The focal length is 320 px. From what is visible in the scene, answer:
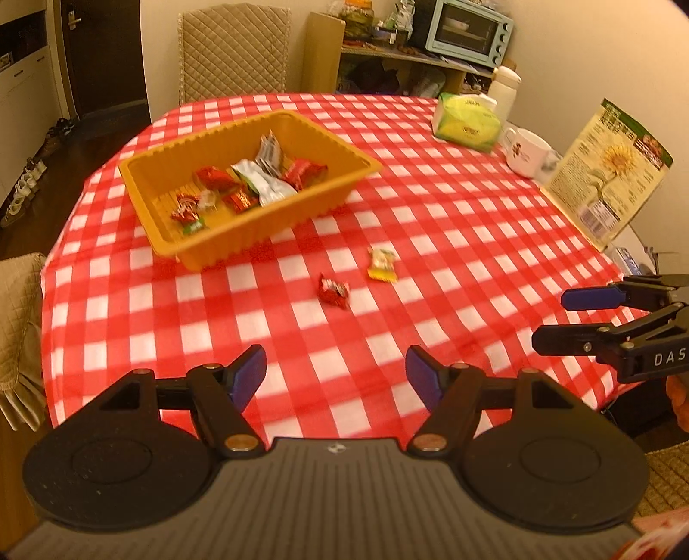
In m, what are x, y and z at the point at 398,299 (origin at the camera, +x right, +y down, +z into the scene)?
(0.064, 0.028, 0.335)

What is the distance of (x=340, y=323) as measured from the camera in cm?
30.7

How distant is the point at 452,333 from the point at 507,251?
7.27 inches

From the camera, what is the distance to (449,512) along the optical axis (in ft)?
0.131

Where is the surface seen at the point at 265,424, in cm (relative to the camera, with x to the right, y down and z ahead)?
(-5.7, 12.1, 23.3)

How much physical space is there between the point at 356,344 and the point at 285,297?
0.275 ft

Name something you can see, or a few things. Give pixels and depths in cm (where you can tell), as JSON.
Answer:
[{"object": "printed bag", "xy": [607, 172]}, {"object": "orange tray", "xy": [344, 148], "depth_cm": 40.0}, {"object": "red candy", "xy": [333, 291], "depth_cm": 31.0}, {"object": "white flask", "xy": [504, 88], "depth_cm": 58.9}, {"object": "green tissue pack", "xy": [467, 121], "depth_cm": 57.0}, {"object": "yellow packet", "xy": [382, 264], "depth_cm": 34.9}]

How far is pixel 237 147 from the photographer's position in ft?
1.420

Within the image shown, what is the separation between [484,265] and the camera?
15.27 inches

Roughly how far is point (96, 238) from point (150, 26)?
1216mm

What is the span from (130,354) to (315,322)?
18.4cm

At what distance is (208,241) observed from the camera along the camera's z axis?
28.4 centimetres

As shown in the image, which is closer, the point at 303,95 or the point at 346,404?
the point at 346,404

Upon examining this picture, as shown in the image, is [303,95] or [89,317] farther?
[303,95]

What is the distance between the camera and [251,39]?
3.131ft

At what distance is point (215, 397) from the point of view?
7.8 cm

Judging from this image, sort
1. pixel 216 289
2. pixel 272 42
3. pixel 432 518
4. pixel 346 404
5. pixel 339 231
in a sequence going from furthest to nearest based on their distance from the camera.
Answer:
pixel 272 42 → pixel 339 231 → pixel 216 289 → pixel 346 404 → pixel 432 518

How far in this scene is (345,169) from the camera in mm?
407
